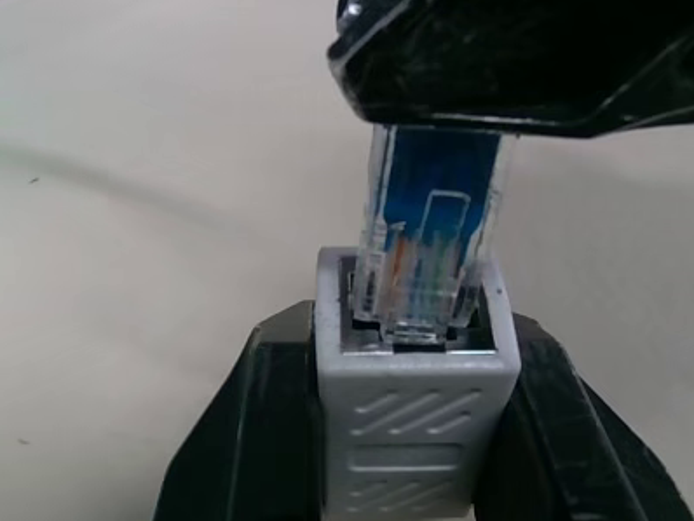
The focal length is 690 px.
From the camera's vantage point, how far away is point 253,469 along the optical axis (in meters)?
0.061

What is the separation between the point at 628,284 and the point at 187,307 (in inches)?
3.47

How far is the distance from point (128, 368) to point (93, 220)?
0.166ft

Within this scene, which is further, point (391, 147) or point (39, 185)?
point (39, 185)

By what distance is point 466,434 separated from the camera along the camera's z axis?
73mm

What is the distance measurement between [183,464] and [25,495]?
4.9cm

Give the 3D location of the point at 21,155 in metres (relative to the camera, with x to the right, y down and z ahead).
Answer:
(-0.085, -0.027, 0.178)

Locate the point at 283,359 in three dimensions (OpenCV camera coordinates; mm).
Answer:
(-7, 11, 74)

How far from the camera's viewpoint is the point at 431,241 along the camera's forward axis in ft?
0.215

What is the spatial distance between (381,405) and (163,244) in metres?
0.093

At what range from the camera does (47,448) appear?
10.4 cm

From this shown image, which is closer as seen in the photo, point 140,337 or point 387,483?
point 387,483

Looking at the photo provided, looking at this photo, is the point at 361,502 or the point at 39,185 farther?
the point at 39,185

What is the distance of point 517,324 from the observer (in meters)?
0.082

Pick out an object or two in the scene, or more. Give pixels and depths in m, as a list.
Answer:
- white coupler (417,422): 0.072 m

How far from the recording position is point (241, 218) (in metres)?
0.158

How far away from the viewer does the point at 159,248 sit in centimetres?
14.8

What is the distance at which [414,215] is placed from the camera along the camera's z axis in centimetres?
6.4
